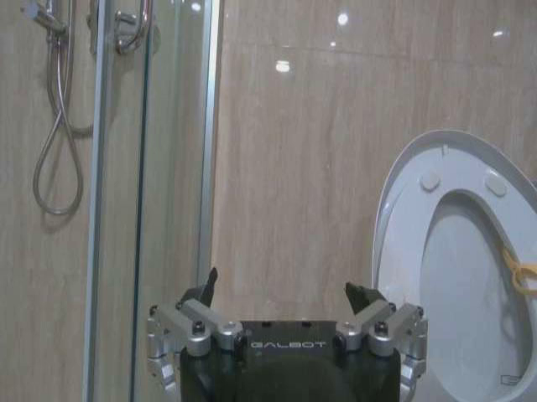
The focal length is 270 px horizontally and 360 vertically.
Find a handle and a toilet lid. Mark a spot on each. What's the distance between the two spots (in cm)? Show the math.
Handle: pixel (127, 42), depth ≈ 44.8 cm
Toilet lid: pixel (456, 200), depth ≈ 57.6 cm
Gap across the image ≈ 66.1 cm
Depth gap = 57.6 − 44.8 = 12.8 cm
Total distance = √(gap across the image² + depth gap²) = √(66.1² + 12.8²) = 67.3 cm
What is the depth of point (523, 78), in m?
0.817
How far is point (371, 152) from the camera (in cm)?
83.4
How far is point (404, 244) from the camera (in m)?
0.535
